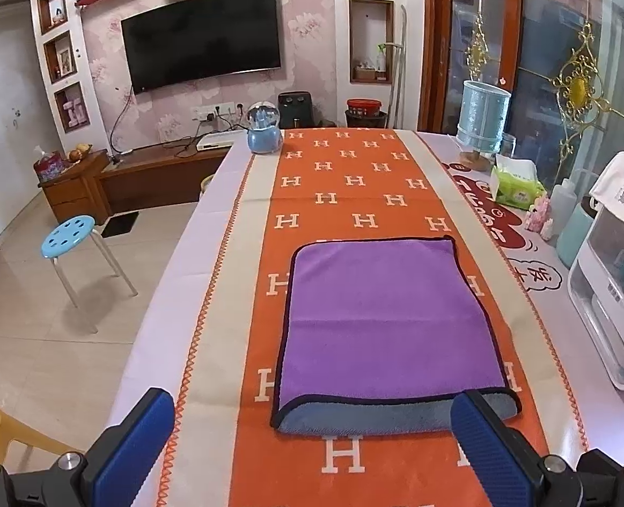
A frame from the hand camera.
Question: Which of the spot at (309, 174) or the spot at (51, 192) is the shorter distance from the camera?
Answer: the spot at (309, 174)

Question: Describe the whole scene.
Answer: A long table in a home is covered with an orange, cream and white cloth patterned with the letter H, and a purple cloth with dark edging lies on it with its near edge folded over. Tissues, bottles and other items sit along the right side of the table, and two dark gripper fingers with blue pads show at the bottom. In the background are a wall-mounted TV, a low wooden cabinet, shelves and a light blue stool on a tiled floor.

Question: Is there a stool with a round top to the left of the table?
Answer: Yes, a light blue one.

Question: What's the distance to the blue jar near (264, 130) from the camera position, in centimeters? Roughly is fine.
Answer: about 90 centimetres

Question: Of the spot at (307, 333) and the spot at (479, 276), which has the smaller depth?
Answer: the spot at (307, 333)

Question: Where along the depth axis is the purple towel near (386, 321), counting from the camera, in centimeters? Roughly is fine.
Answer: about 44 centimetres

